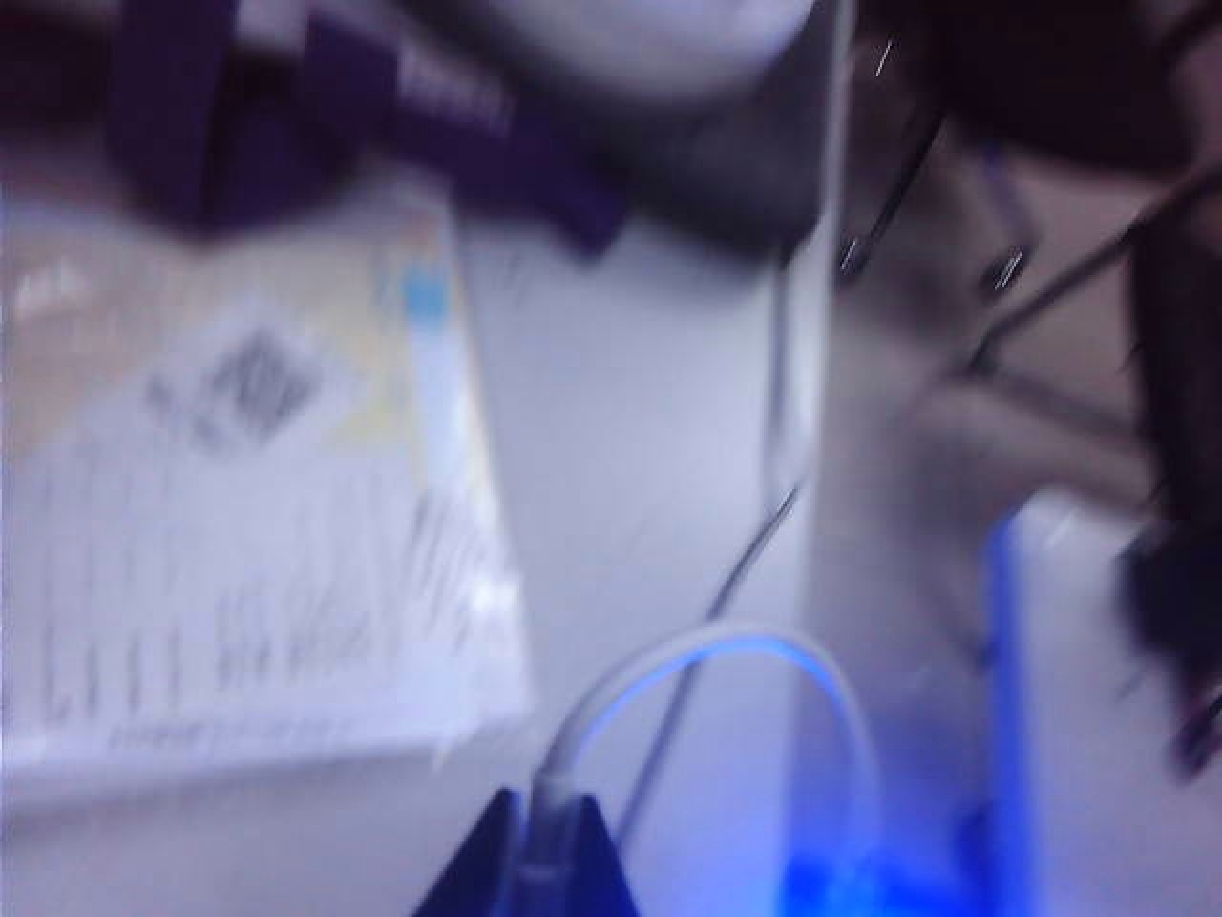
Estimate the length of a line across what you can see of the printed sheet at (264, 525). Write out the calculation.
True size ≈ 18.5 cm
Edges: (263, 234), (266, 759)
Apparent size = sqrt((266 - 263)^2 + (759 - 234)^2) = 525 px
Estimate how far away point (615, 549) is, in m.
0.338
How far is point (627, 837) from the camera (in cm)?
29.3
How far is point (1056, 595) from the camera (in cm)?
39.8
